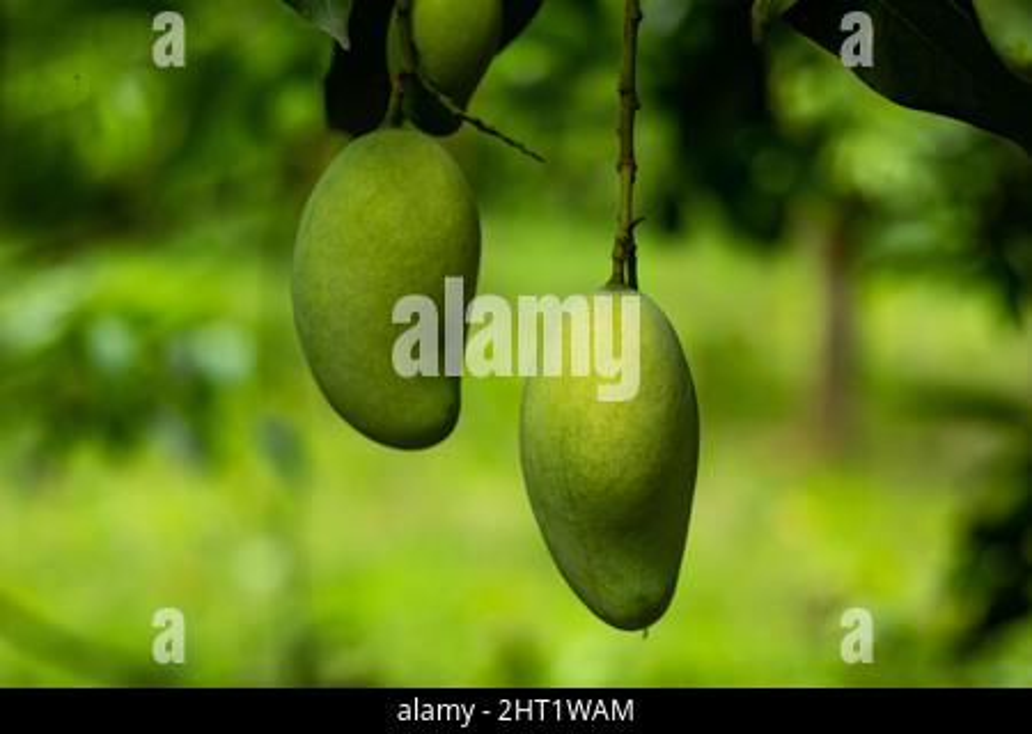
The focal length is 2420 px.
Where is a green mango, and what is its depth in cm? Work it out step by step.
Position in the image: (615, 473)
Edge pixels: (613, 625), (618, 290)
Size in the image = √((618 - 613)² + (625 - 290)²) = 335 px
Physical size ≈ 11.7 cm
Depth = focal length × physical size / size in the image = 2420 × 11.7 / 335 = 84.5 cm
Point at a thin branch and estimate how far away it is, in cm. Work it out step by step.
Position in the image: (475, 120)
Edge pixels: (418, 74), (544, 161)
Size in the image = √((544 - 418)² + (161 - 74)²) = 153 px
Physical size ≈ 5.6 cm
Depth = focal length × physical size / size in the image = 2420 × 5.6 / 153 = 88.6 cm
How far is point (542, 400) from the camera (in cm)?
85.3
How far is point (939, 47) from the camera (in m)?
0.861
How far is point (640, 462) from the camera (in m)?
0.840
